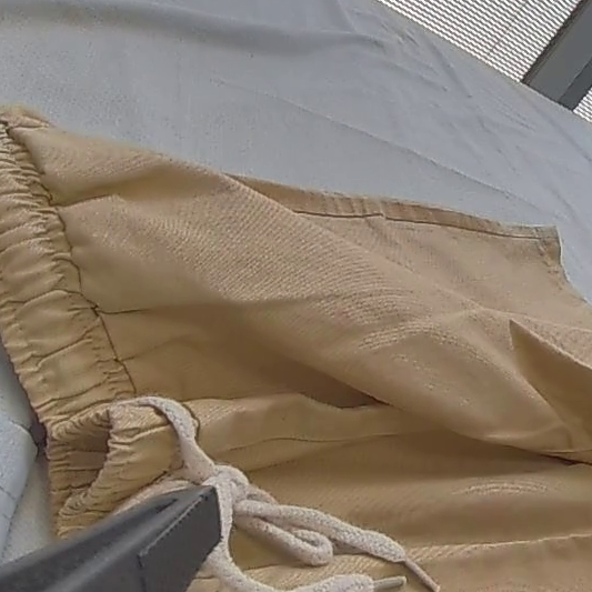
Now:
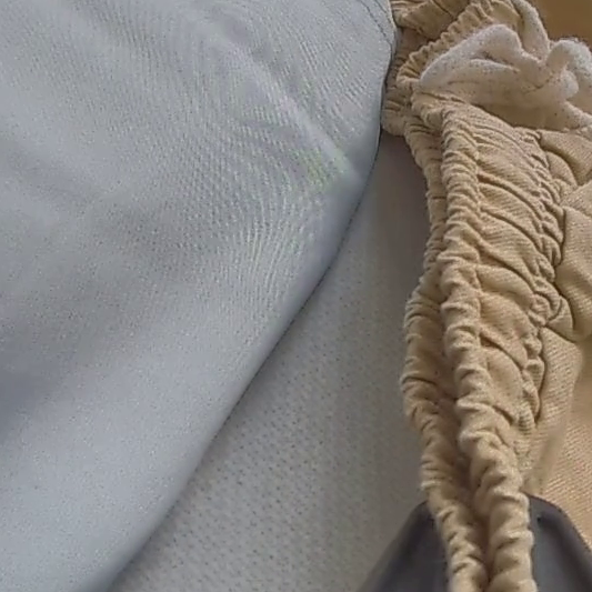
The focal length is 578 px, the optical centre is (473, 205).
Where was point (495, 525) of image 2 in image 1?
moved
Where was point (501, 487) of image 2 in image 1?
moved
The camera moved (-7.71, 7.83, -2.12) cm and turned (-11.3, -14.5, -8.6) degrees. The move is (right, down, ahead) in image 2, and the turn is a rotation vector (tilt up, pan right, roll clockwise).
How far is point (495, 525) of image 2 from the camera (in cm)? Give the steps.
Same point in image 1: it moved, so can't triangulate
Estimated depth ≈ 6.9 cm
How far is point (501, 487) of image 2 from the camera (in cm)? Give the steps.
Same point in image 1: it moved, so can't triangulate
Estimated depth ≈ 7.2 cm
